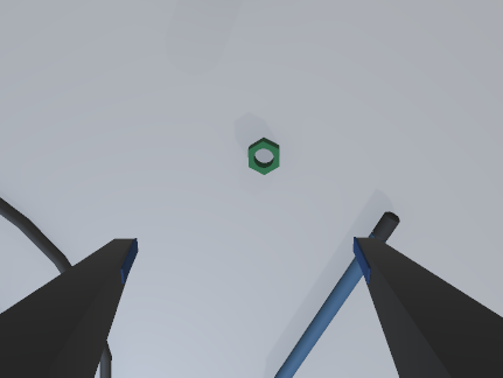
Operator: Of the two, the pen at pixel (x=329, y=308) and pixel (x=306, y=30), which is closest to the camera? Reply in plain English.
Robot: Pretty sure it's pixel (x=306, y=30).
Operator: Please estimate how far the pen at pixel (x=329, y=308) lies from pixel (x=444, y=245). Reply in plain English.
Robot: About 5.8 cm, straight-line.
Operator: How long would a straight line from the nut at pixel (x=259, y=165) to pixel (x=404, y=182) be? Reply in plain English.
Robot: That's roughly 6.2 cm.
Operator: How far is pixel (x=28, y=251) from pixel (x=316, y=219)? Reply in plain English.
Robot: roughly 14.1 cm
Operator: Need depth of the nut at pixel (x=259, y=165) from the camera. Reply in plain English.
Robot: Looks like 20.1 cm.
